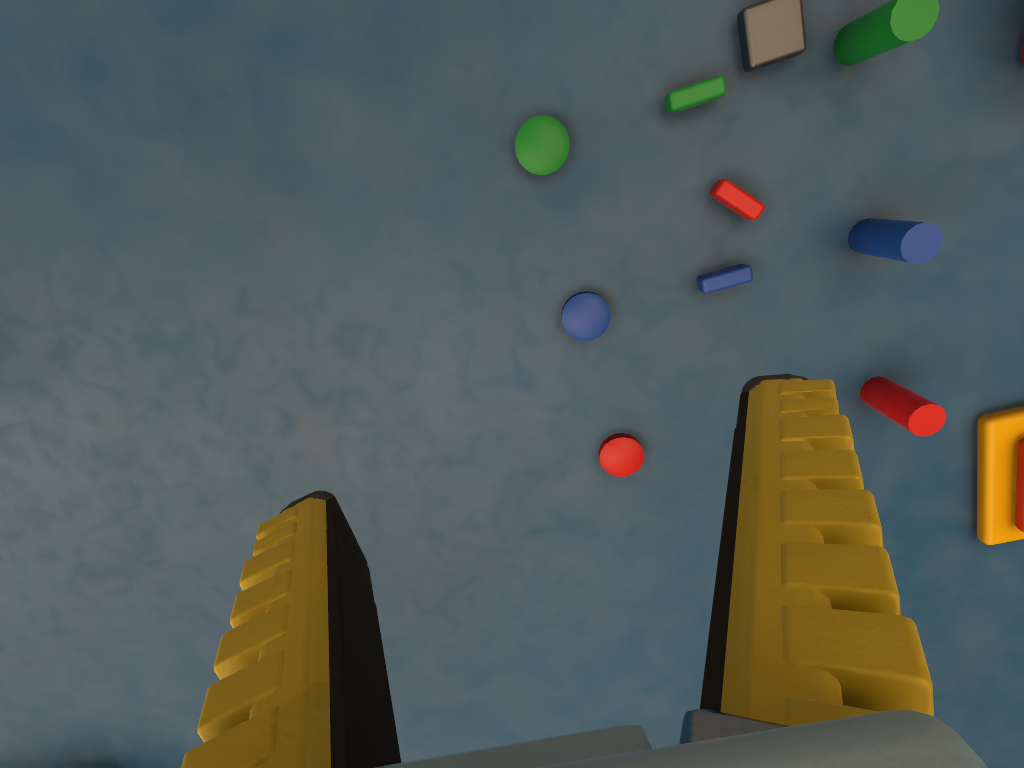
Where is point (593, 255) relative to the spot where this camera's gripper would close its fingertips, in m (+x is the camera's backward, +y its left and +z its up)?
(-0.231, -0.051, 0.119)

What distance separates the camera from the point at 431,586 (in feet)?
1.573

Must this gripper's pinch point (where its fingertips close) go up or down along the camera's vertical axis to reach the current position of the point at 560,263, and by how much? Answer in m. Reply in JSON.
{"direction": "up", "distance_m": 0.114}

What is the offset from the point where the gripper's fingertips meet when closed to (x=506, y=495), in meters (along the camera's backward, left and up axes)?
(-0.304, 0.012, -0.069)

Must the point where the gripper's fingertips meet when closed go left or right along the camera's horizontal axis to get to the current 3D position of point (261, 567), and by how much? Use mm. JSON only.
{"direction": "left", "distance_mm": 61}

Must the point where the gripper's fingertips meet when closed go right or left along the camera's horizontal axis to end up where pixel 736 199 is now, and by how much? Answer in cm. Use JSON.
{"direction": "right", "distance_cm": 14.0}

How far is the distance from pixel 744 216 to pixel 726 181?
0.028 m

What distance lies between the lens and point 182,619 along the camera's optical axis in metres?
0.506

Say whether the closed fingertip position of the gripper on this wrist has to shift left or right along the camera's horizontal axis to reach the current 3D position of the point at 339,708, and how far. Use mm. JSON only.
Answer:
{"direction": "left", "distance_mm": 32}

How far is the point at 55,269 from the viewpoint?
1.275 ft

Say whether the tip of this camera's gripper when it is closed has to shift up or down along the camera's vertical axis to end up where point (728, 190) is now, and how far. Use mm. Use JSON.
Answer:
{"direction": "up", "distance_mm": 153}

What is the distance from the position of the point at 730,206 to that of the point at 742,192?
1.1 cm

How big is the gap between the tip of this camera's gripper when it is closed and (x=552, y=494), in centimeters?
31.1

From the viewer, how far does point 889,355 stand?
0.386 metres

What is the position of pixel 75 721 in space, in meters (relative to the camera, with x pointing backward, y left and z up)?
(-0.564, 0.480, -0.371)

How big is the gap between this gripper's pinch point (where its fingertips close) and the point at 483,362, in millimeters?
268

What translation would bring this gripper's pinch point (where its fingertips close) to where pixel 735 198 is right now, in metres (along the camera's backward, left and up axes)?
(-0.199, -0.140, 0.148)

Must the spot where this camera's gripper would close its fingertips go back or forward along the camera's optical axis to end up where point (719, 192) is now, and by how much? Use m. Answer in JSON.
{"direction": "forward", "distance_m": 0.199}

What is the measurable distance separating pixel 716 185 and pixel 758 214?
1.33 inches

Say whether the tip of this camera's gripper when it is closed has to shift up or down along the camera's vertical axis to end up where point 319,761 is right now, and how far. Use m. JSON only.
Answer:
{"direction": "down", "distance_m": 0.021}
